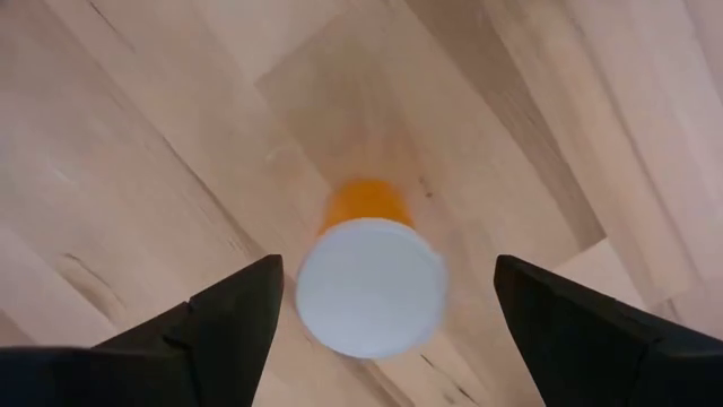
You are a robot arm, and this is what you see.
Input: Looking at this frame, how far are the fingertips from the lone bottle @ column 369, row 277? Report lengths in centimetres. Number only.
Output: 0.8
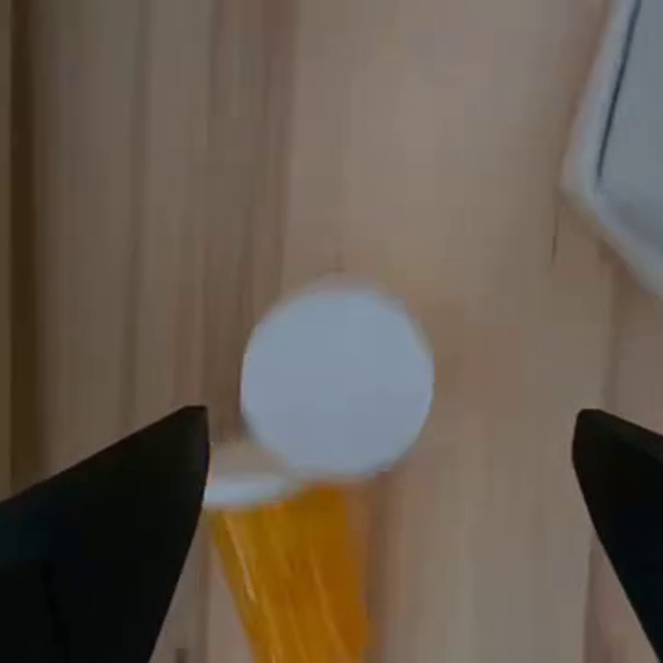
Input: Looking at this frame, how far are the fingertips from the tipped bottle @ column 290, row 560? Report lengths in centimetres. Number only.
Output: 10.8
